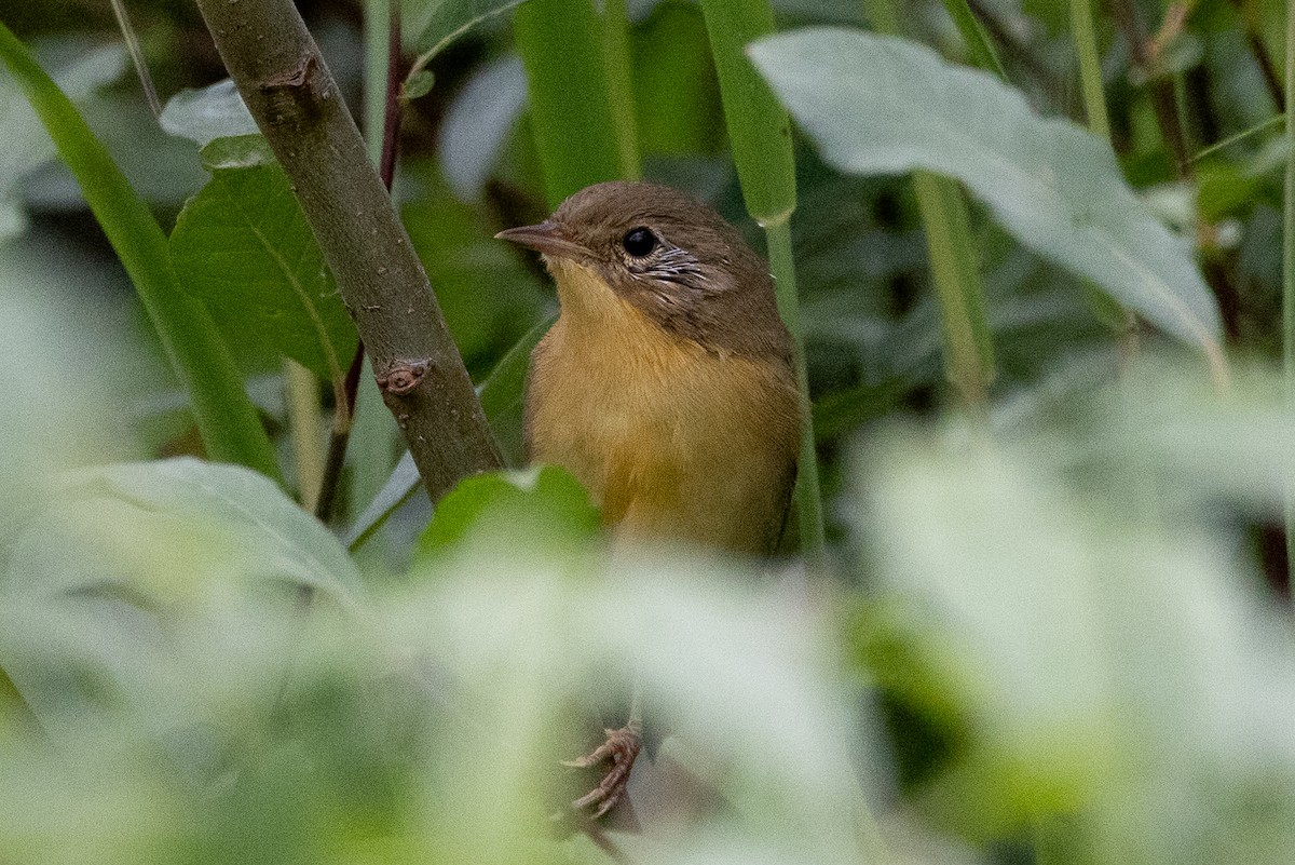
How far away from the viewer does the green leaf located at (991,161) sit in centimeters? Tell me briefly.
=> Estimated at 31.5 cm.
Compute the depth of the surface at (19,340) in camera coordinates. In centimeters, please. Tell me briefly.
=> Looks like 31.8 cm.
the depth at the surface at (73,524) in centimeters? Answer in a sentence.
=> The depth is 32.9 cm.
Tell me how far into the scene the surface at (453,624) sits, measured from the camera. In centimeters, please. Tell me briefly.
=> Depth: 30.3 cm.
Let me know the depth of the surface at (980,171). In centimeters, please. Tell me briefly.
=> Depth: 31.3 cm.
How far apart are the green leaf located at (991,161) and the surface at (73,524) in real space, point to point in centimeters? Tell me briefly.
=> Close to 13.4 cm.
How far apart are the surface at (980,171) and the surface at (19,340) in real space, point to point in centimeters? Tell me briefly.
=> Around 12.9 cm, point to point.
